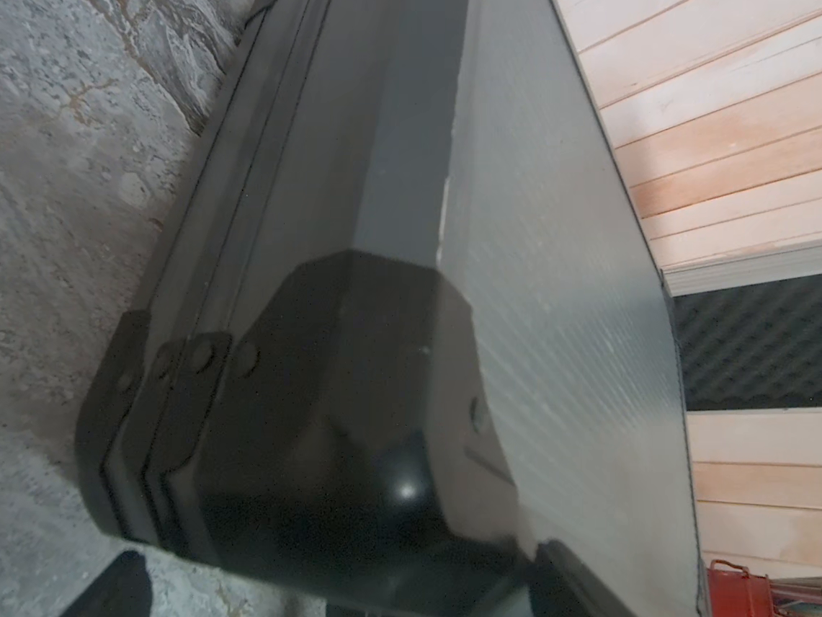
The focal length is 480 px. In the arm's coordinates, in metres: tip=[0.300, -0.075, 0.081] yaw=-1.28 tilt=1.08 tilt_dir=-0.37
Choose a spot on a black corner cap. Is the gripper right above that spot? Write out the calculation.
Black corner cap: pixel (336, 410)
Where the gripper would land: (341, 567)
Gap right in the picture ≈ -0.025 m
Gap up in the picture ≈ 0.026 m
Picture right, in the arm's axes = (cos(yaw), sin(yaw)) = (cos(-1.28), sin(-1.28)) = (0.287, -0.958)
Picture up, in the arm's axes = (-sin(yaw), cos(yaw)) = (0.958, 0.287)
Move = gap right · picture right + gap up · picture up = -0.025 · (0.287, -0.958) + 0.026 · (0.958, 0.287) = (0.018, 0.031) m
Target = tip + move = (0.300, -0.075) + (0.018, 0.031) = (0.318, -0.044) m
Distance to move = √(0.018² + 0.031²) = 0.036 m
Lined up (within 0.02 m)? 0.036 ≥ 0.02, so no
